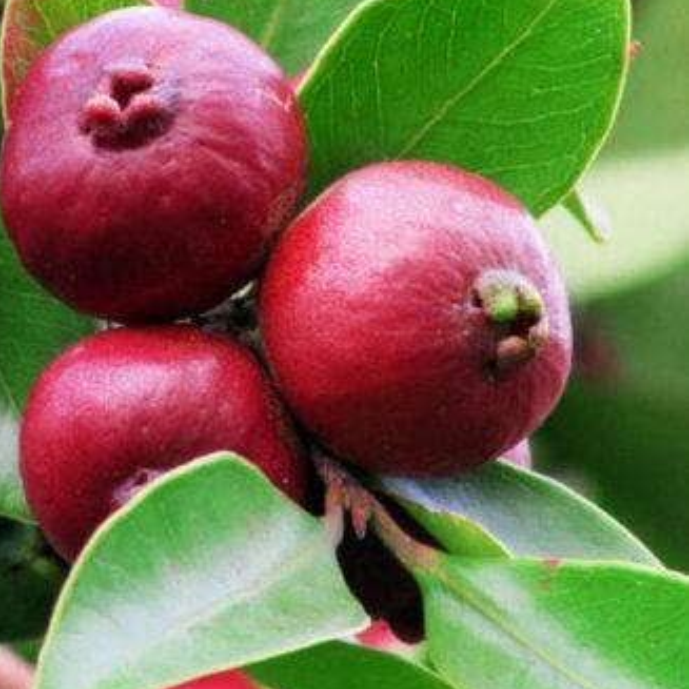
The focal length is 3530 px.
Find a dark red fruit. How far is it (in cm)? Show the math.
Position in the image: (150, 163)
Edge pixels: (70, 302), (226, 28)
Span in the image = sqrt((226 - 70)^2 + (302 - 28)^2) = 315 px
True span ≈ 2.7 cm
Depth = focal length * true span / span in the image = 3530 * 2.7 / 315 = 30.3 cm
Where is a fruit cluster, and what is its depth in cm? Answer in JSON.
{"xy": [91, 215], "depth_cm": 29.5}
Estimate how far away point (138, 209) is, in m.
0.296
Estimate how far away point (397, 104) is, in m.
0.310
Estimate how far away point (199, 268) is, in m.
0.298
